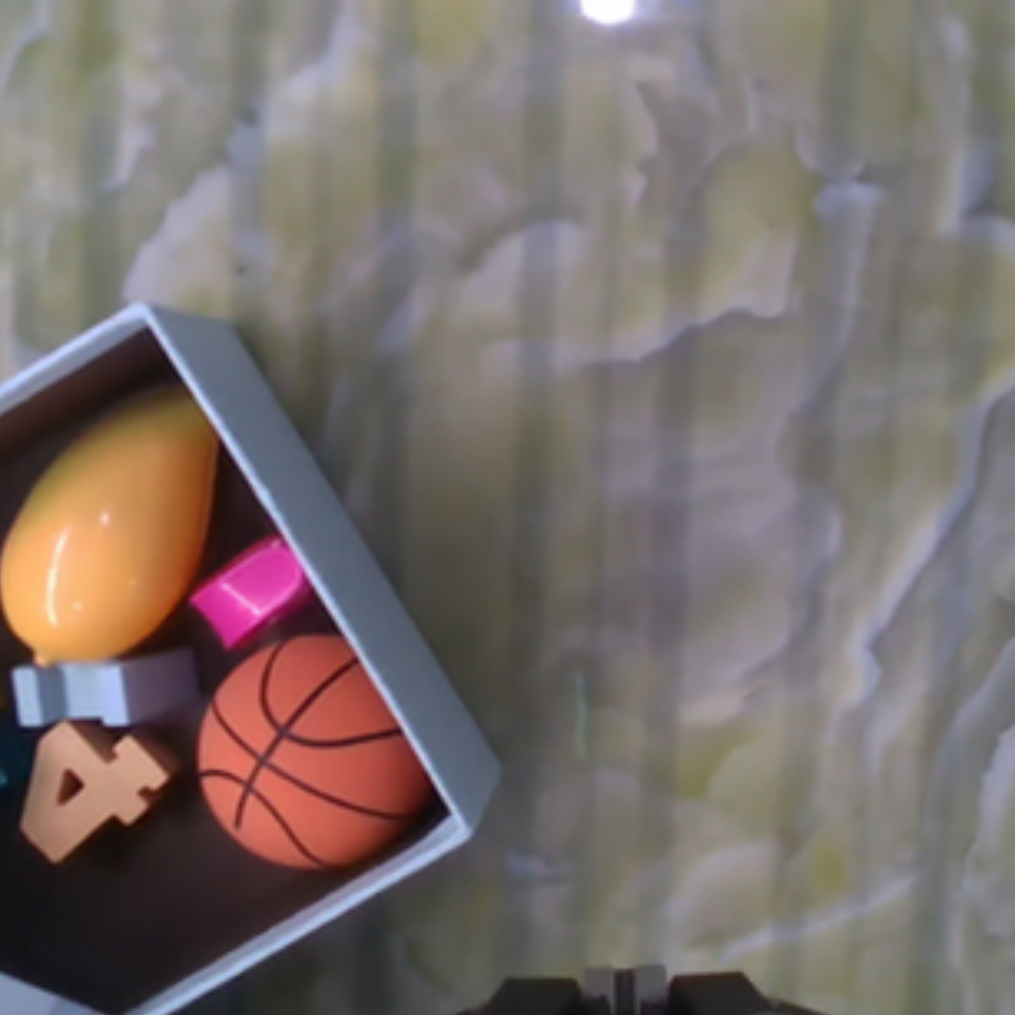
**the basketball at column 313, row 751, width
Use cm. Round it. Tell me briefly.**
Close to 5 cm.

**I need the actual distance from the gift box at column 81, row 665 to the mango-like fruit at column 104, row 532, not the on-screen one. Use cm. Round it. Tell me briefly.**
Estimated: 4 cm.

